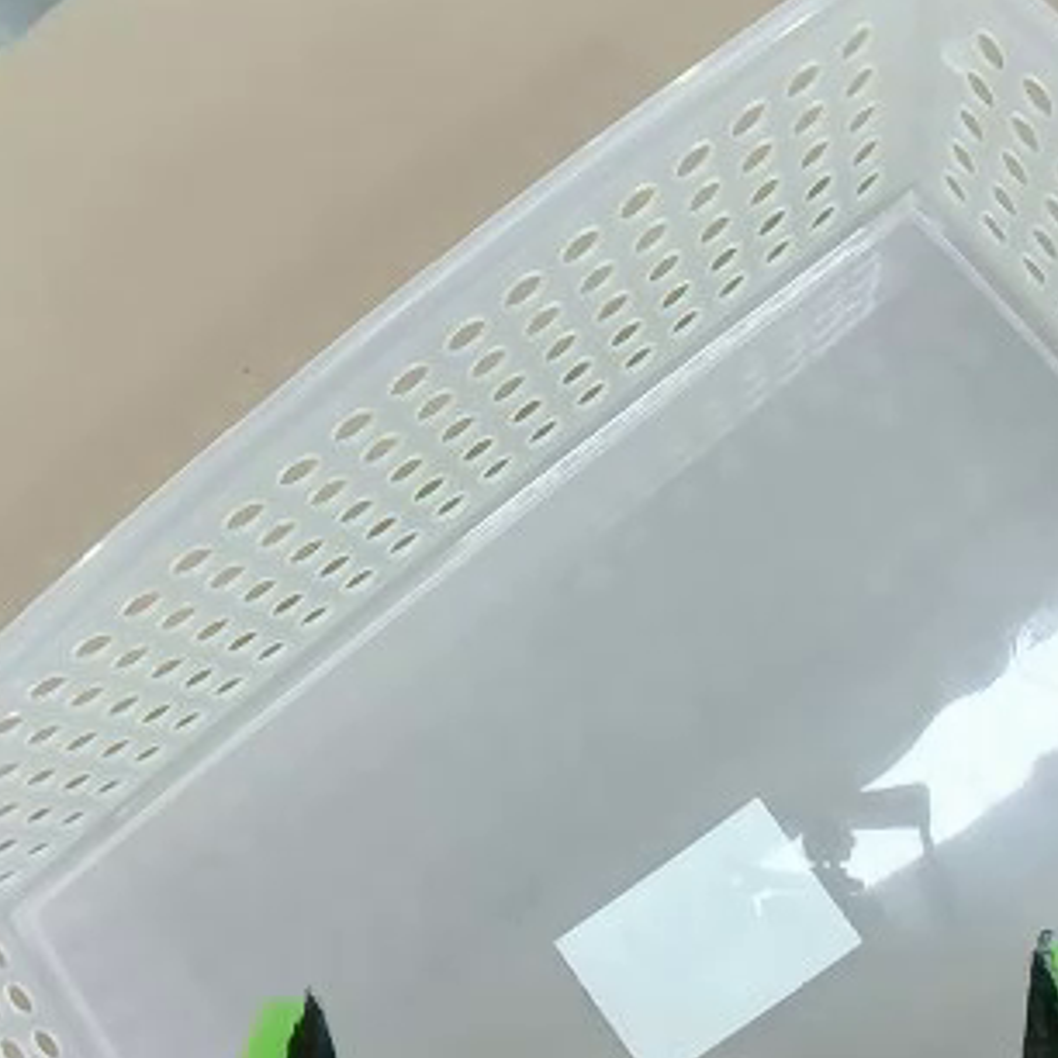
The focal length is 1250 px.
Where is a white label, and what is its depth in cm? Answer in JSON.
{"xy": [707, 942], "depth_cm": 24.6}
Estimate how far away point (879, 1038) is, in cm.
24.1
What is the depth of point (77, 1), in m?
0.294
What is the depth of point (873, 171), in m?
0.245
